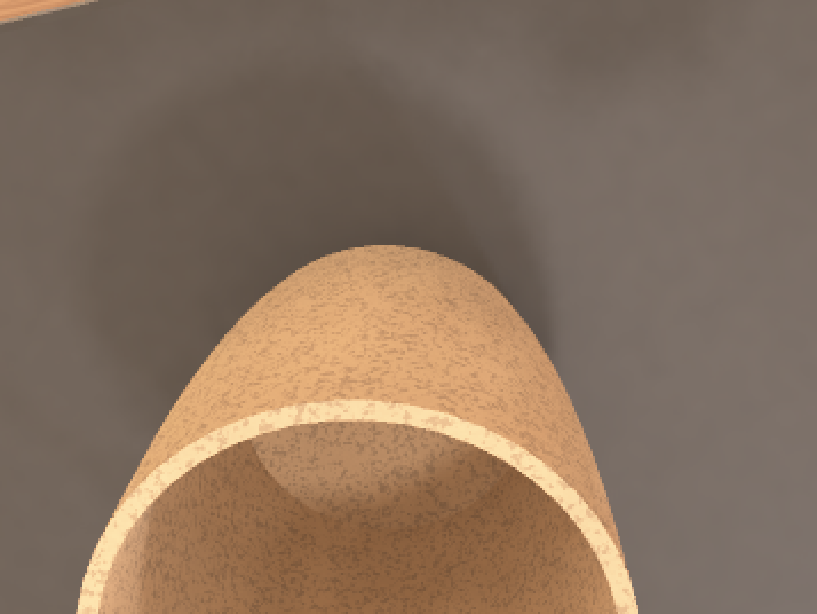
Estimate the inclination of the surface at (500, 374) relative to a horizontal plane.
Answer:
89°
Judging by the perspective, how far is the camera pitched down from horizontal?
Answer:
70°
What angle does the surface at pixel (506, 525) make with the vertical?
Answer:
8°
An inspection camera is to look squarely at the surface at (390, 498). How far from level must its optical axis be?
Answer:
90°
